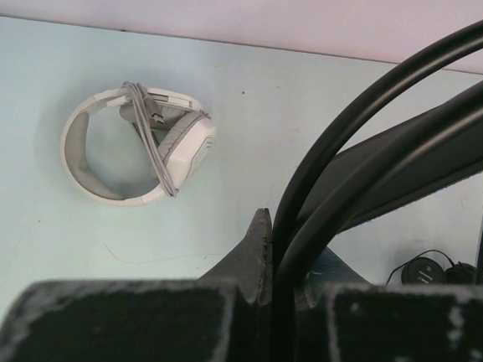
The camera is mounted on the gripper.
Side to side, the width of the white headphones at 180,118 is about 0.190 meters.
As far as I can tell, the white headphones at 180,118 are 0.505 meters from the camera.
